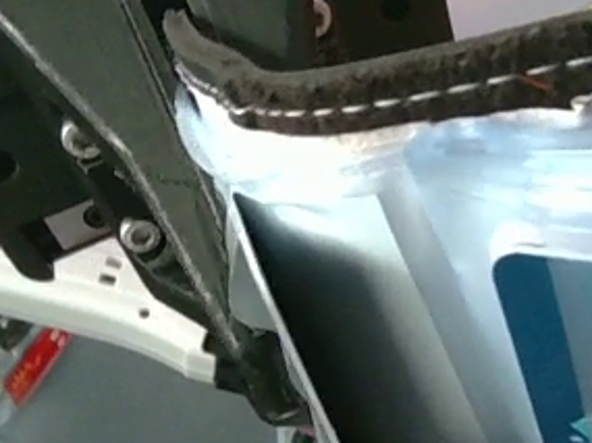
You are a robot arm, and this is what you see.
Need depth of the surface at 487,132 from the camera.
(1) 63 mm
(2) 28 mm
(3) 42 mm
(1)
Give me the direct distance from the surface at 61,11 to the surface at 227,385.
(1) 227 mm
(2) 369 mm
(2)
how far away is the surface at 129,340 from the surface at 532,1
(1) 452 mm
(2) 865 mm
(1)
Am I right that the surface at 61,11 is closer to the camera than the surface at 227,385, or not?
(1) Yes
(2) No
(1)
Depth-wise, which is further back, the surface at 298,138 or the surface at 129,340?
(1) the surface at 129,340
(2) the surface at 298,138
(1)
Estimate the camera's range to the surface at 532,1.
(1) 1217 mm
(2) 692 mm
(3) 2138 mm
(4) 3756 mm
(2)
